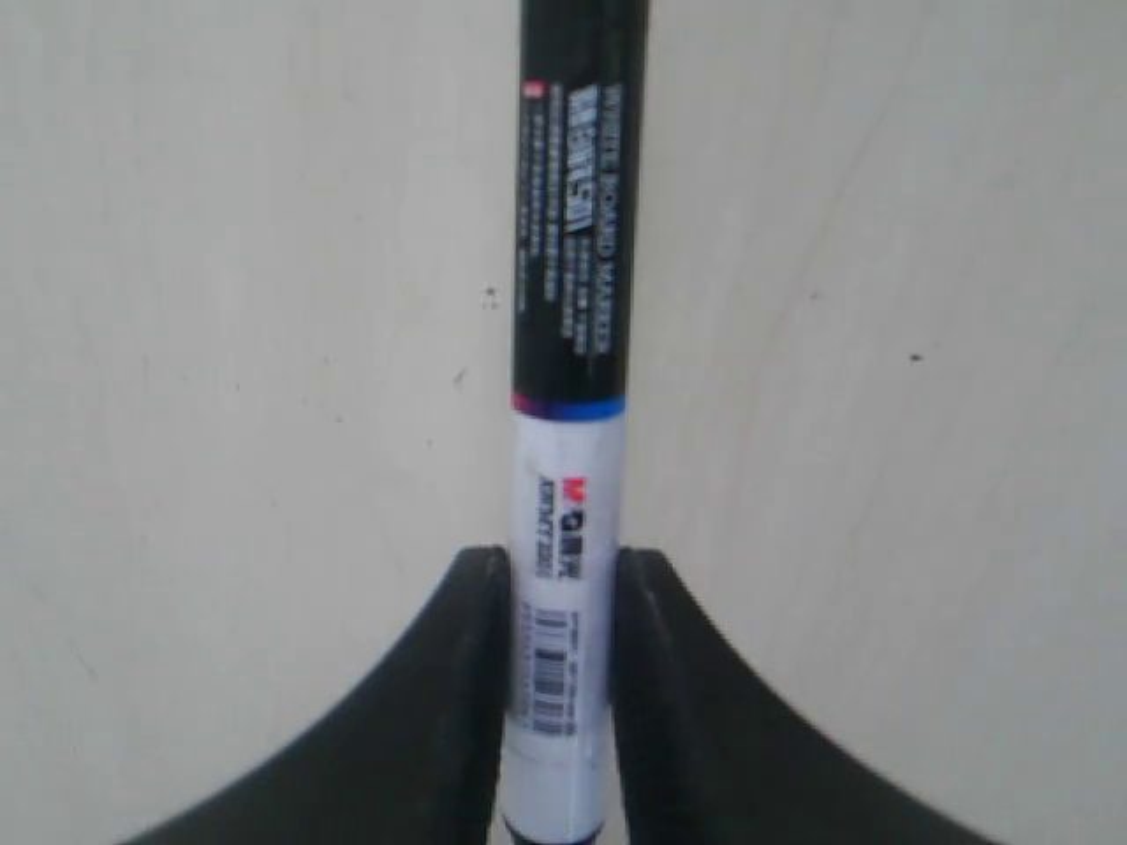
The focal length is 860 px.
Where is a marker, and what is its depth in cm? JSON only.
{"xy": [581, 44], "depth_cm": 8.8}
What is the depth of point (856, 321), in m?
0.140
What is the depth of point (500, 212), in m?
0.148
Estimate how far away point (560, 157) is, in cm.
9.1
